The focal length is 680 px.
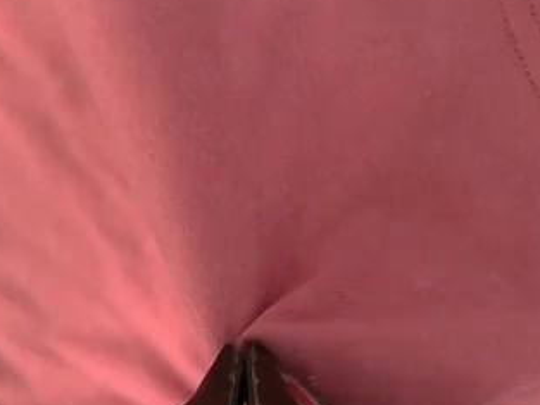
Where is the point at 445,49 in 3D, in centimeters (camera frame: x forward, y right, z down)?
(17.6, 4.4, -3.8)

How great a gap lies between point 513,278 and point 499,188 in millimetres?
24

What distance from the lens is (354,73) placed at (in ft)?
0.582

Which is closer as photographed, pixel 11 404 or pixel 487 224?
pixel 487 224

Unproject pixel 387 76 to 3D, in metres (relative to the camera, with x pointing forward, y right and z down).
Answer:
(0.178, 0.030, -0.032)

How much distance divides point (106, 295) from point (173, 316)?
0.091 feet

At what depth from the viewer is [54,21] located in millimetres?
212

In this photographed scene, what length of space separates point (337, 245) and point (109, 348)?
0.141 m

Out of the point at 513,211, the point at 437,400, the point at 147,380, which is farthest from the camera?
the point at 147,380

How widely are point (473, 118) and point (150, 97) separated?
83mm

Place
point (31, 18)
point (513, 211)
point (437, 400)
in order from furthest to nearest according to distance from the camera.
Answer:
point (31, 18)
point (513, 211)
point (437, 400)

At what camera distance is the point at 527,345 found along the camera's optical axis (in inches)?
6.68

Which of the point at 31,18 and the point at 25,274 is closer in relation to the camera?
the point at 31,18

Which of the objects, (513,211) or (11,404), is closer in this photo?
(513,211)

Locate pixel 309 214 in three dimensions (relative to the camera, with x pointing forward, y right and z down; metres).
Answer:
(0.172, 0.010, 0.003)

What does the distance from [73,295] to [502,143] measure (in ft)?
0.555

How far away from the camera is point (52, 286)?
0.862ft

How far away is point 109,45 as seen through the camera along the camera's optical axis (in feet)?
0.568

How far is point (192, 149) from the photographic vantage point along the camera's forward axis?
0.170m

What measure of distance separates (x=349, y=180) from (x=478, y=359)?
5.5cm

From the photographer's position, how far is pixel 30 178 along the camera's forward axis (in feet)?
0.790

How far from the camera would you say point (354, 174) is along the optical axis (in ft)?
0.582

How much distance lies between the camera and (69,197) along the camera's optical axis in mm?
241
